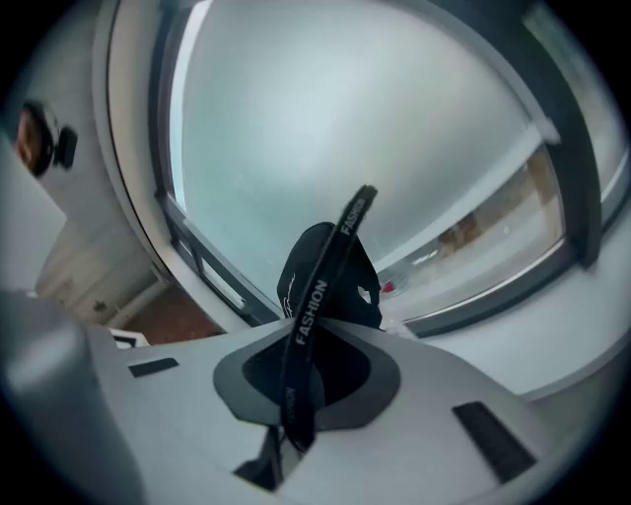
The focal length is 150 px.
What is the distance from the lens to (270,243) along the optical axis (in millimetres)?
712

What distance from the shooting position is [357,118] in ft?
1.014

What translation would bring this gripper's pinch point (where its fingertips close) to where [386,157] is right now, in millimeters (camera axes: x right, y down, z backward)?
(203, -291, -228)

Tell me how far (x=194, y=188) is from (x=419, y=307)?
145.8 centimetres

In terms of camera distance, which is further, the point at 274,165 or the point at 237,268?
the point at 237,268

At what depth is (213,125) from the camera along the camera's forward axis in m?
0.473

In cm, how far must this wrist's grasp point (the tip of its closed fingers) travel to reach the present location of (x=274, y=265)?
71.8

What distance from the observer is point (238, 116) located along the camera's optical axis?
418 millimetres

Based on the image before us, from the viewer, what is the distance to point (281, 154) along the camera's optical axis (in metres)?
0.449

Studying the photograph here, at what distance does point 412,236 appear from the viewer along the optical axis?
0.416 m

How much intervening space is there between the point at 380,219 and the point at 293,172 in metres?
0.324

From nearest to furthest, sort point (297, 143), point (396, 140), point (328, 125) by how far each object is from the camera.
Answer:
point (396, 140) < point (328, 125) < point (297, 143)

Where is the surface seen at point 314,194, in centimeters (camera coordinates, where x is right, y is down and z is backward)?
(0.4, -17.7, -48.6)

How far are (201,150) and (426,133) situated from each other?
0.927 m

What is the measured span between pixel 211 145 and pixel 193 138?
0.179 m

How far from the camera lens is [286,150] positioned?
435 mm

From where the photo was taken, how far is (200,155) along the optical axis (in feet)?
1.948

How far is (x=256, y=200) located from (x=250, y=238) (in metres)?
0.234

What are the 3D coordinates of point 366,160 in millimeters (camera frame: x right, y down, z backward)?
(146, -239, -362)

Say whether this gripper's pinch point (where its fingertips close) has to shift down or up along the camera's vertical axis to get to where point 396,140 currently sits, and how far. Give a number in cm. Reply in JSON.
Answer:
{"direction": "up", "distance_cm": 32.5}

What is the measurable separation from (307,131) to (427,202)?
403 mm

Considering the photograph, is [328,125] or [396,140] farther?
[328,125]

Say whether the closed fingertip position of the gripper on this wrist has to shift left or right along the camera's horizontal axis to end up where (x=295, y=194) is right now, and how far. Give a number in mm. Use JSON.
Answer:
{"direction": "left", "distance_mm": 56}

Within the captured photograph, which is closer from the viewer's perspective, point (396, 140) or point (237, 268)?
point (396, 140)

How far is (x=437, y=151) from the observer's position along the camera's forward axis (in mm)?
268

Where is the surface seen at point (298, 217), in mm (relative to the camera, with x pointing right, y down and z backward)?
(-56, -115, -561)

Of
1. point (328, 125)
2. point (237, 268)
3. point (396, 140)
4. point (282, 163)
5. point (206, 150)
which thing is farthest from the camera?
point (237, 268)
